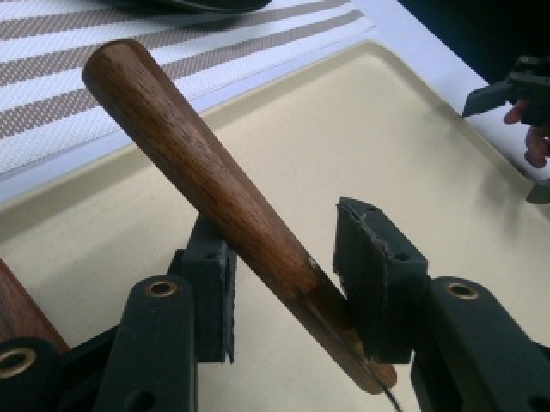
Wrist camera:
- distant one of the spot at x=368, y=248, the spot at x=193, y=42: the spot at x=193, y=42
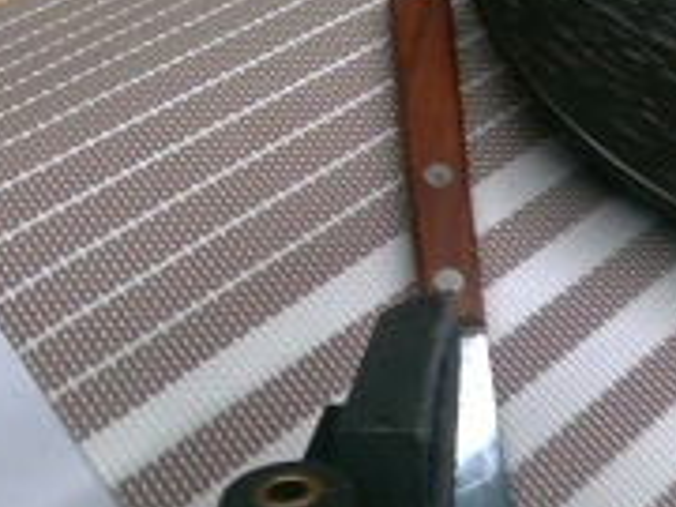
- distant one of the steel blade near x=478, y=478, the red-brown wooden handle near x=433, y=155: the red-brown wooden handle
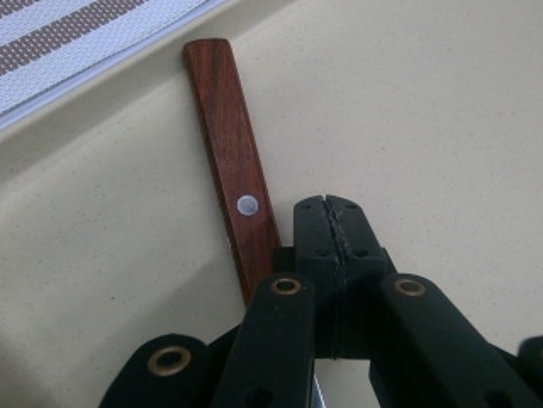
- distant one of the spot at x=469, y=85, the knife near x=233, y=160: the spot at x=469, y=85
